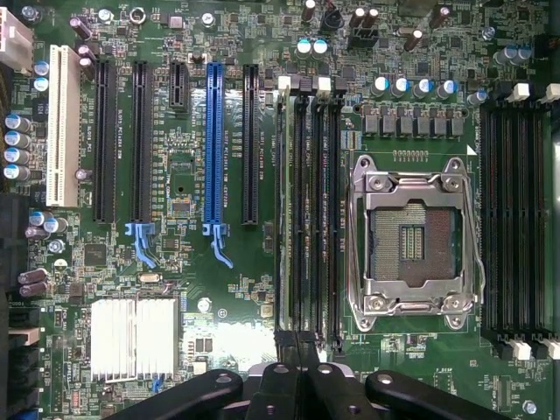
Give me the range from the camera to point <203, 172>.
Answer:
19.9 cm.
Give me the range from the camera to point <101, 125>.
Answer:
19.2 cm.
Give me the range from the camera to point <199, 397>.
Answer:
8.8 cm.
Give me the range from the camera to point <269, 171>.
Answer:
20.2 cm.
